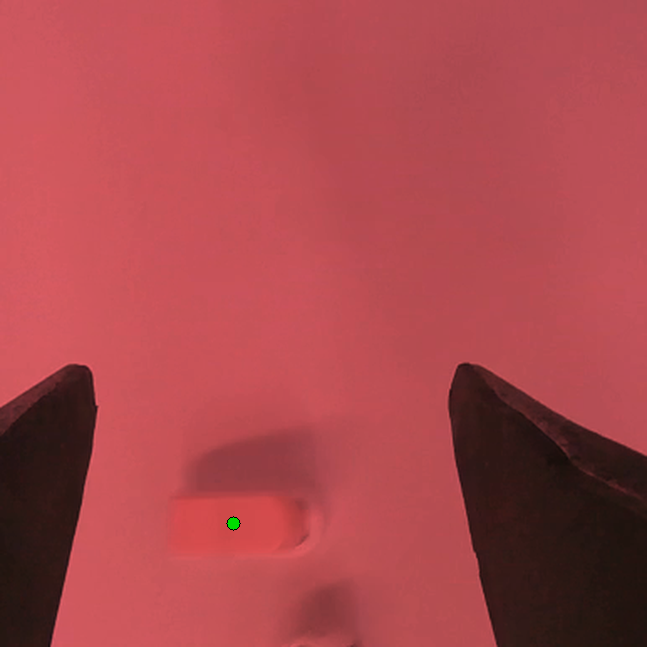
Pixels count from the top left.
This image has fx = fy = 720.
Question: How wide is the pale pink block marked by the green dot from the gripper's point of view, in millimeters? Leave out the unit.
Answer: 23

